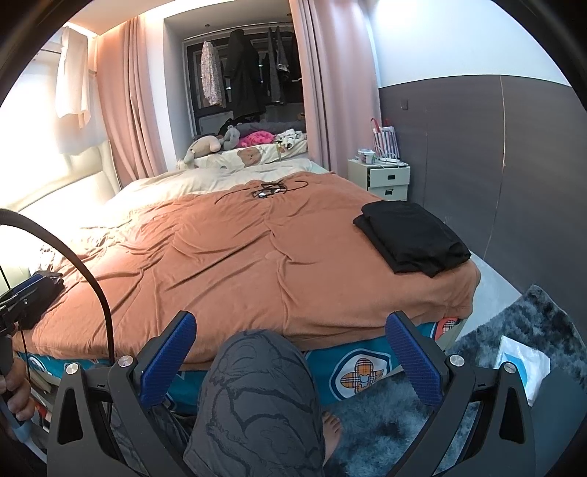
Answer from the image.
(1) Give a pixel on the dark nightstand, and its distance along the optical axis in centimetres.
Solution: I don't see any dark nightstand in this image.
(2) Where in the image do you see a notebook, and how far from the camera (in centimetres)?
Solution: I can't tell, because I don't see any notebook.
